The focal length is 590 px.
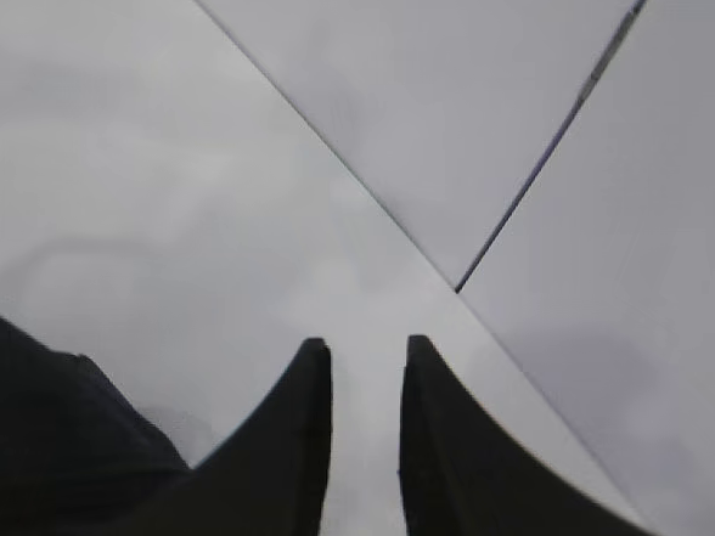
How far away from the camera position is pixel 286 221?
426 mm

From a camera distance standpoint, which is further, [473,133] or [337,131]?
[337,131]

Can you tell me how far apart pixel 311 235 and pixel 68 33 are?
27.3 centimetres

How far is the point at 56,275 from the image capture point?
1.135 ft

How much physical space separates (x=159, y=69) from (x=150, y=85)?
0.084 feet

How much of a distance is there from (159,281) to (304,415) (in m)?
0.298

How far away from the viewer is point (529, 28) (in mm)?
330

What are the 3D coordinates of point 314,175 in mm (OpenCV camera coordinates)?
(-34, -73, 466)

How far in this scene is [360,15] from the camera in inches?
17.10

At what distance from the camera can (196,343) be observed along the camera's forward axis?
344 mm

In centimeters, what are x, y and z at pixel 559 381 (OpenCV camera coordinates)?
(12.9, 7.2, 38.2)

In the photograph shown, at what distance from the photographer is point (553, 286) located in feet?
1.202

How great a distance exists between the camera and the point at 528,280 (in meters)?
0.380

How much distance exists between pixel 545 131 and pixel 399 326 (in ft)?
0.503

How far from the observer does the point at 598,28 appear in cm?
30.0

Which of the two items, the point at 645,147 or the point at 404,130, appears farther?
the point at 404,130

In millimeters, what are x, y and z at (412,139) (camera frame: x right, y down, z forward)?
(40, -93, 428)

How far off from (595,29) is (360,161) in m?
0.219

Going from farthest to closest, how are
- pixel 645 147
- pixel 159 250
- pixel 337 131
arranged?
pixel 337 131
pixel 159 250
pixel 645 147

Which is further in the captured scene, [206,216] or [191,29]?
[191,29]

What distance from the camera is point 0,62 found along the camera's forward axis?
44.8cm

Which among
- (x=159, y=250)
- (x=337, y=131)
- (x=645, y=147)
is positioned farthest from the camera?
(x=337, y=131)

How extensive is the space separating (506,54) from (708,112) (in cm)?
11.7
